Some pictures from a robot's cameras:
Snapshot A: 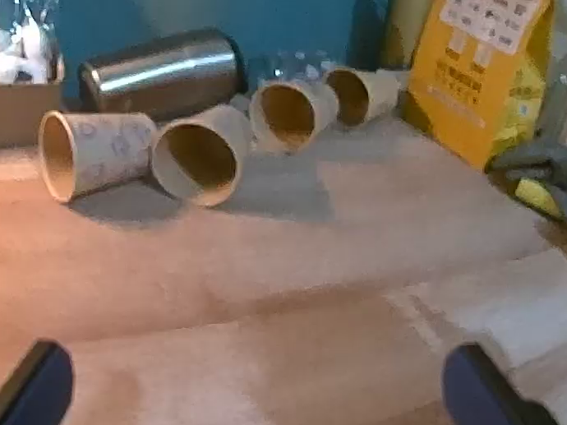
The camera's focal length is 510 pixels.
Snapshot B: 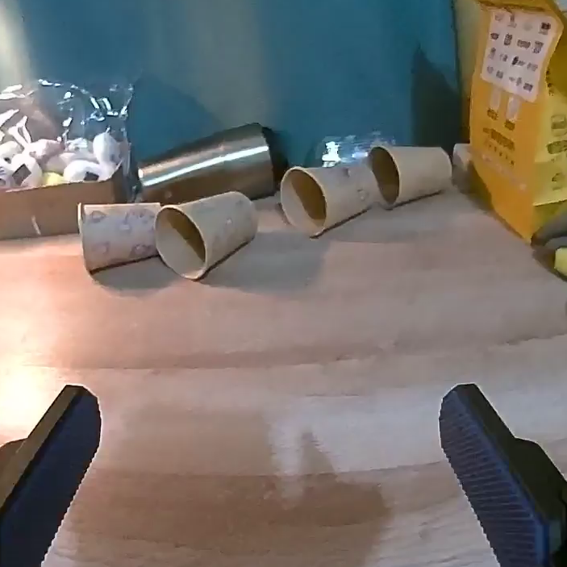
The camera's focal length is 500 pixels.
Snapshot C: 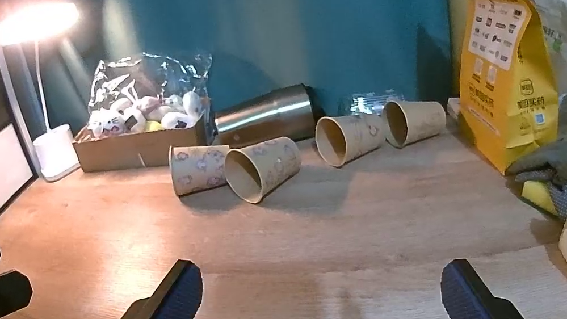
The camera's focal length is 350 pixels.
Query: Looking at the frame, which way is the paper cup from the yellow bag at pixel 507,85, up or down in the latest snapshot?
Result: Down
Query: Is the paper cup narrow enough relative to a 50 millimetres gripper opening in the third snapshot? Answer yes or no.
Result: No
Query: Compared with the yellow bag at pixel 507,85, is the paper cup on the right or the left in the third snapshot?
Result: Left
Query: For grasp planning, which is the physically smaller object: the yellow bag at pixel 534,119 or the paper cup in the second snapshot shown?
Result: The paper cup
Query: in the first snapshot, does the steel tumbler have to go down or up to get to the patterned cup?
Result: Down
